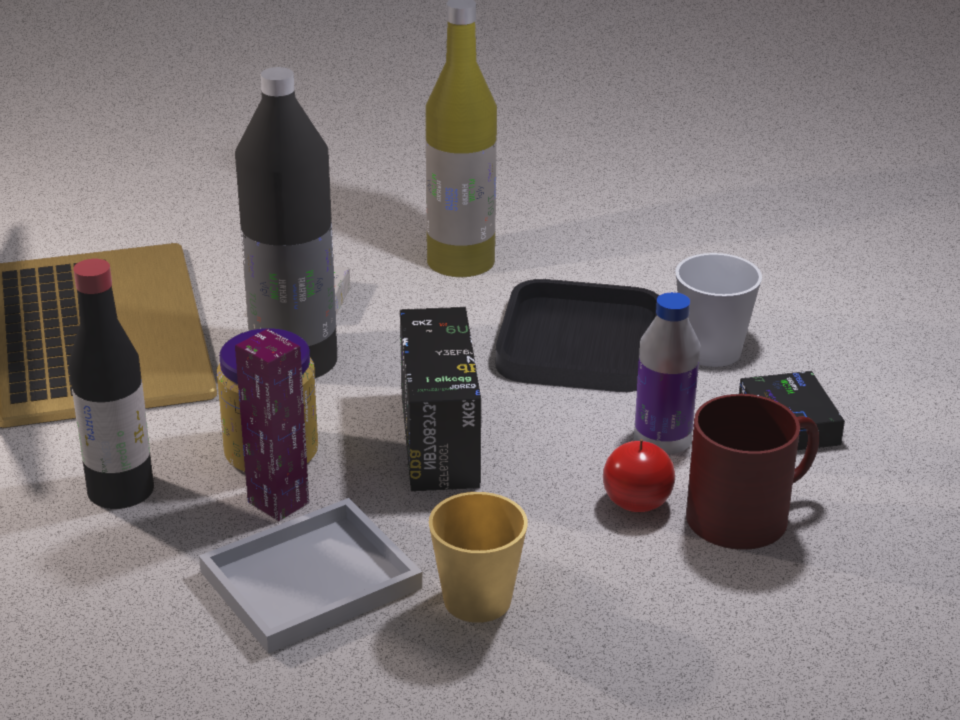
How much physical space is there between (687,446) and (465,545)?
0.935 ft

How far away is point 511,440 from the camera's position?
1641 mm

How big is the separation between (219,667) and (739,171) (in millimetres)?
1031

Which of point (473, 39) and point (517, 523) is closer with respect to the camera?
point (517, 523)

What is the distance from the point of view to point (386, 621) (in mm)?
1424

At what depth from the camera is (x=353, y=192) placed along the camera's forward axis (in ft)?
6.793

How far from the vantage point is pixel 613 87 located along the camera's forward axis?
233.6cm

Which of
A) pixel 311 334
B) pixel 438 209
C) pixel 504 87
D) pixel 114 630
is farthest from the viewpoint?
pixel 504 87

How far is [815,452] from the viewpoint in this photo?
1.544 metres

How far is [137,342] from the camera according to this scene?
176.1cm

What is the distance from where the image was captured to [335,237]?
197.6 cm

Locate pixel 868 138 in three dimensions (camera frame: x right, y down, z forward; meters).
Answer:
(0.495, -0.282, 2.207)

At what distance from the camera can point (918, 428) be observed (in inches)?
65.47

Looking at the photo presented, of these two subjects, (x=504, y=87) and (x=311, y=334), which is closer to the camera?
(x=311, y=334)

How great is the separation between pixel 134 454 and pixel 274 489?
12.9 cm

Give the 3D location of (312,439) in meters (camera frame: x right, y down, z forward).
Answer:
(-0.154, 0.073, 1.595)

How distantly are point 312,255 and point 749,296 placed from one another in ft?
1.411
